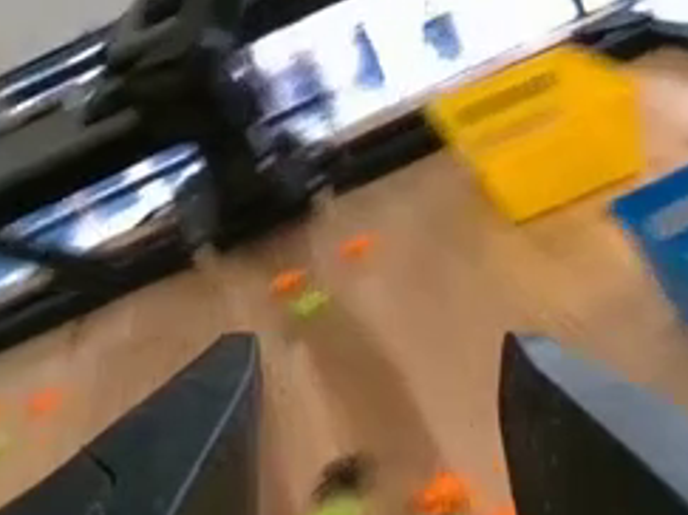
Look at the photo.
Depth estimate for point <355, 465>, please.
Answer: 43.0 cm.
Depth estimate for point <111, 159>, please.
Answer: 111.9 cm.
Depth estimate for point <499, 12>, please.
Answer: 308.1 cm.
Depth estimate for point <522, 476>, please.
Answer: 9.9 cm.
